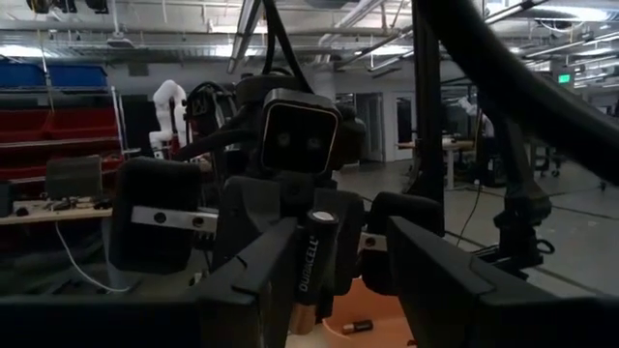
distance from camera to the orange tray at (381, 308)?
The orange tray at (381, 308) sits about 51 cm away.

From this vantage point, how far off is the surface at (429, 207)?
Close to 19 cm.

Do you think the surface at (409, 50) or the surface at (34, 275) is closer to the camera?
Pretty sure it's the surface at (34, 275).

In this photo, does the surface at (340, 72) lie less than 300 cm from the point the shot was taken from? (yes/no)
no

